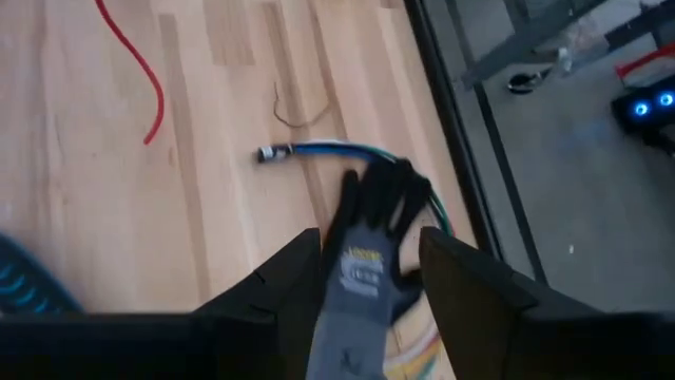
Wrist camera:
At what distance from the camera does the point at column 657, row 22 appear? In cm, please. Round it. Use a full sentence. The distance from the camera to the point at column 657, row 22 comes out to 133 cm.
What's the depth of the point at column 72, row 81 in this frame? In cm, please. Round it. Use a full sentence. From where the picture was taken, the point at column 72, row 81 is about 29 cm away.
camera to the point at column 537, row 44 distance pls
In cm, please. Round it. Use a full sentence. The distance from the camera to the point at column 537, row 44 is 116 cm.
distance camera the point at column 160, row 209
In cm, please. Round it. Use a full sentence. Looking through the camera, the point at column 160, row 209 is about 29 cm away.
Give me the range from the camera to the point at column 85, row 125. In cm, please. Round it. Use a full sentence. The point at column 85, row 125 has a depth from the camera of 28 cm.
